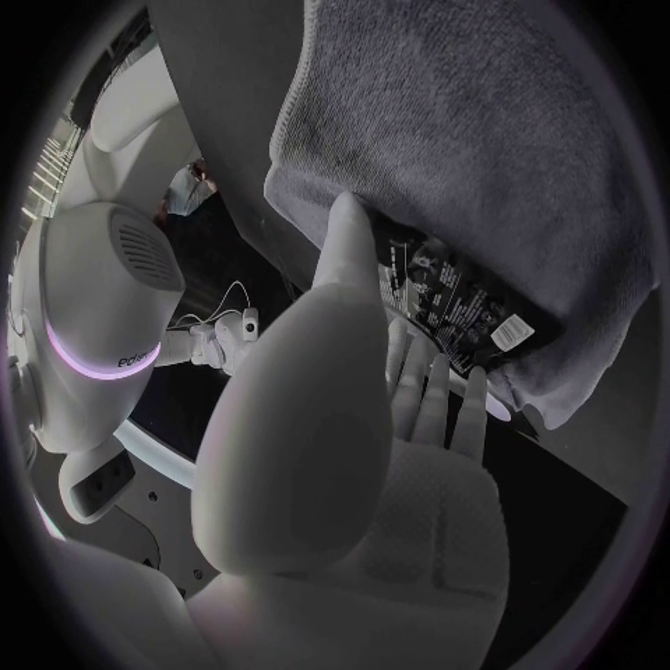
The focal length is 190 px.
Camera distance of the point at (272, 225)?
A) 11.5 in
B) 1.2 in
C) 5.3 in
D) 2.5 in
A
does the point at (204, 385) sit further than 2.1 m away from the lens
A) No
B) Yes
A
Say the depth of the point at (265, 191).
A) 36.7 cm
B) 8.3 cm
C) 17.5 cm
C
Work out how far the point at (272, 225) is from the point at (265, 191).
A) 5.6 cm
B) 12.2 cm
B
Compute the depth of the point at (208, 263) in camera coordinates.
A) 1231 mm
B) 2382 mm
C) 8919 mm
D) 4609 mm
A
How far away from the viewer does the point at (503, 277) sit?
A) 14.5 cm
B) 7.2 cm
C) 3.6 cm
B
